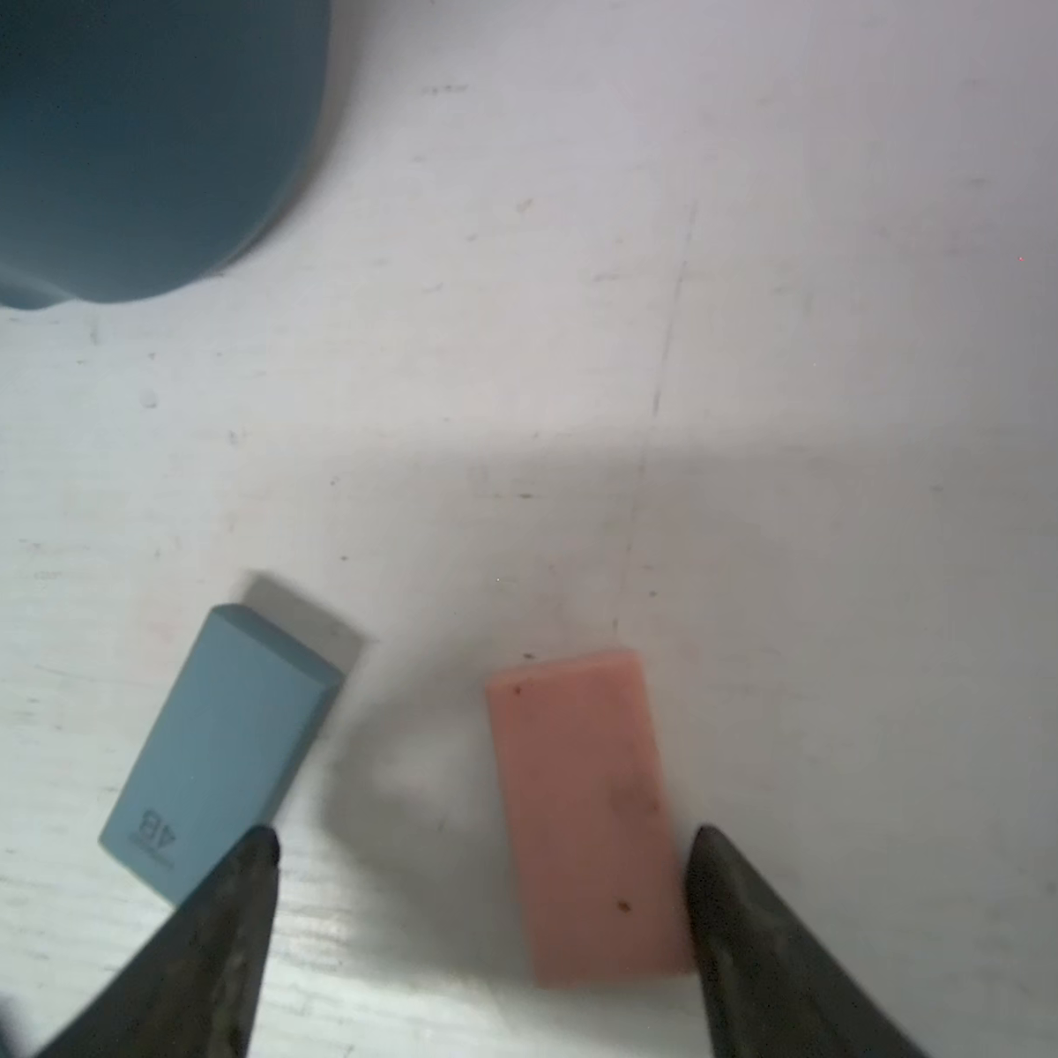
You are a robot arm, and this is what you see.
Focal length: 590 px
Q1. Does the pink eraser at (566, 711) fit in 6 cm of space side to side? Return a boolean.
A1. true

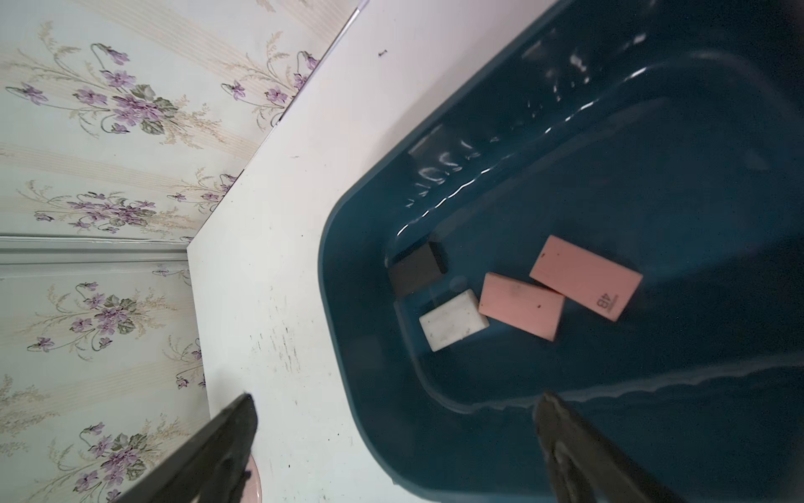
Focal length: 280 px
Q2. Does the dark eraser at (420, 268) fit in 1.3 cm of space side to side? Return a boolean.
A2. false

